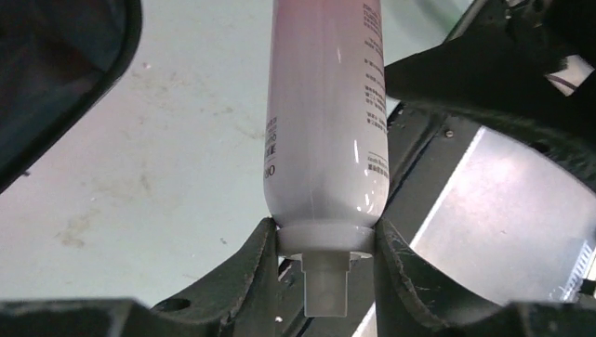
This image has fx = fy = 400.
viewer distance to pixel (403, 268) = 4 inches
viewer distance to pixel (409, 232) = 19 inches
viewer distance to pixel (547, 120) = 6 inches
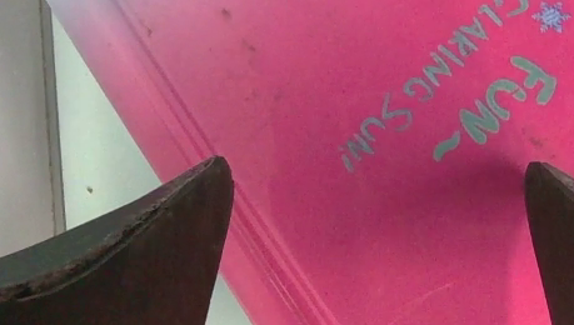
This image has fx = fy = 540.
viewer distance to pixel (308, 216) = 7 inches
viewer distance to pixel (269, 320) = 7 inches
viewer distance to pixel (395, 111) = 6 inches
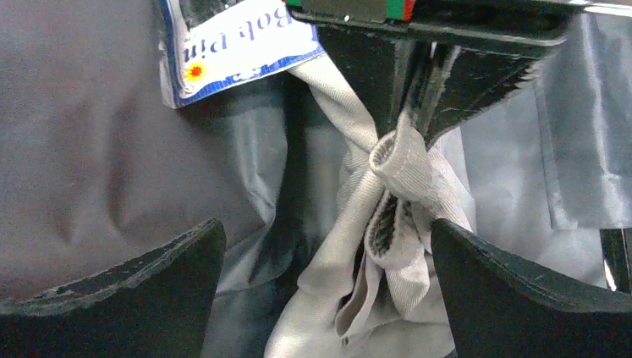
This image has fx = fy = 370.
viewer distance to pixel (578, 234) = 12 inches
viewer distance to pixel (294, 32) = 7 inches
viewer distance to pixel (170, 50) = 7 inches
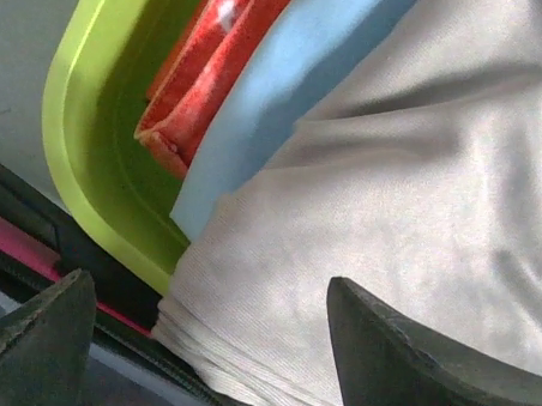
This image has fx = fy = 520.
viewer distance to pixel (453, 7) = 8 inches
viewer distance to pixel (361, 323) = 5 inches
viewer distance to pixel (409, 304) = 8 inches
